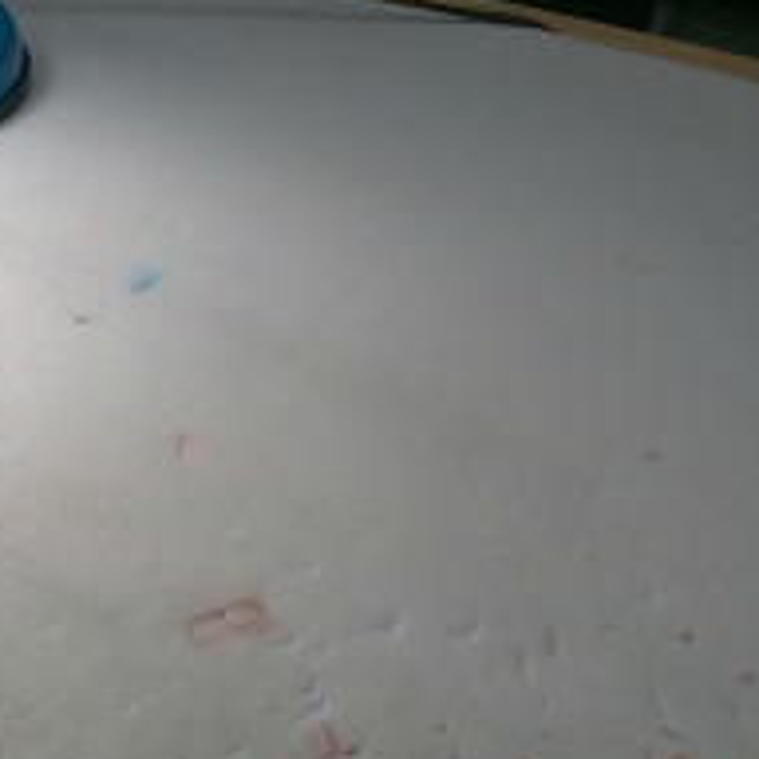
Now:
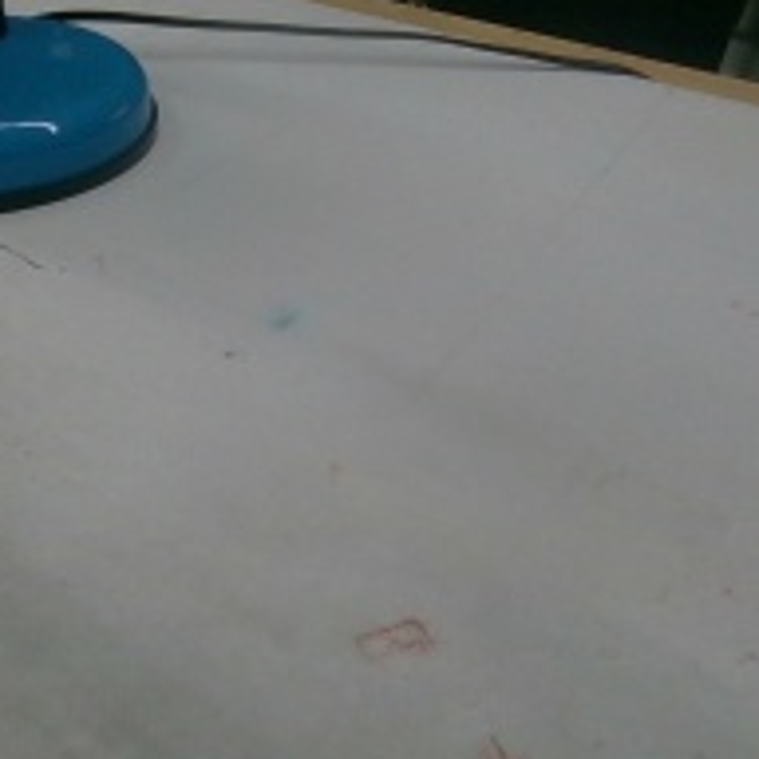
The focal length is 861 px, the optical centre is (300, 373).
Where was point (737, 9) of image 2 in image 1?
out of view
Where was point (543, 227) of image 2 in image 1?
[431, 182]
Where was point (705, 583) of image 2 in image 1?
[567, 550]
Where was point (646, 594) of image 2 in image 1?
[504, 564]
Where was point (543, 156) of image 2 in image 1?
[438, 110]
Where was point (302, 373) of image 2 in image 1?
[159, 339]
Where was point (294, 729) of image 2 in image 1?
[108, 725]
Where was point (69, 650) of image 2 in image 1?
out of view
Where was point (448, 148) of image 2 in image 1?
[339, 102]
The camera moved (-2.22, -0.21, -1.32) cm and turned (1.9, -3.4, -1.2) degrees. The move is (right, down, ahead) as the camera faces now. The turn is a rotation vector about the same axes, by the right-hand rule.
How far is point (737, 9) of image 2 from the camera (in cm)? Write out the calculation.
Same point in image 1: out of view, so can't triangulate
Depth ≈ 134.3 cm
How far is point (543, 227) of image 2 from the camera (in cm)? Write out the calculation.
Same point in image 1: (431, 182)
Lens distortion: small
Corrected for the turn = (431, 182) rotated by (-1.9, 3.4, 1.2) degrees = (486, 213)
Disparity in x = 486 - 543 = -57 px
Pixels from centre = 486 - 300 = 186 px
Depth = (focal length * move right - pixels from centre * move ahead) / disparity = (861 * (-2.22) - 186 * (-1.32)) / (-57) = (-1911.42 - (-245.52)) / (-57) = -1665.9 / (-57) = 29.2 cm
